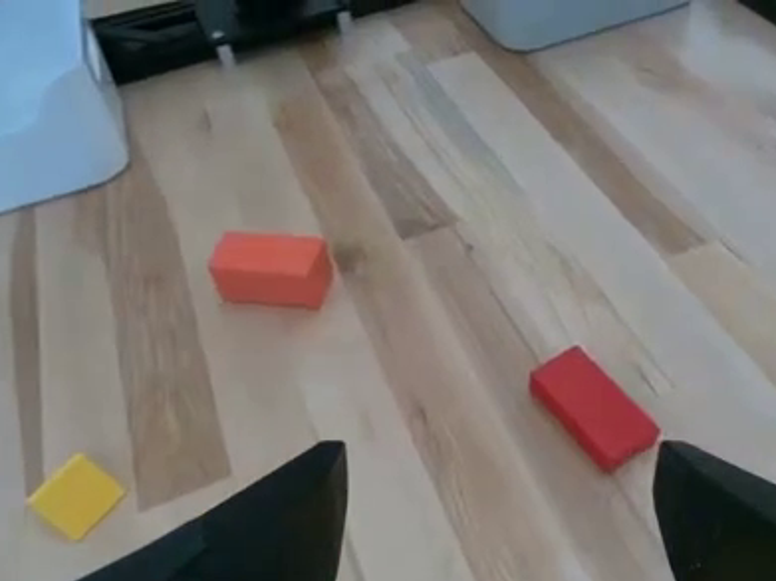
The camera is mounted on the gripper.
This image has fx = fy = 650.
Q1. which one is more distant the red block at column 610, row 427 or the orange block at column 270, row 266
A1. orange block

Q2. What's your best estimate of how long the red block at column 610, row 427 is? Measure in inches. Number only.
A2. 2.4

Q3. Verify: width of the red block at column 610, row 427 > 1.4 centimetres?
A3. Yes

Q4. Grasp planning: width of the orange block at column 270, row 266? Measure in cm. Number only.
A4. 4.0

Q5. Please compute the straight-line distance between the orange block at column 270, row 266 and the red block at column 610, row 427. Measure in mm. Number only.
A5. 200

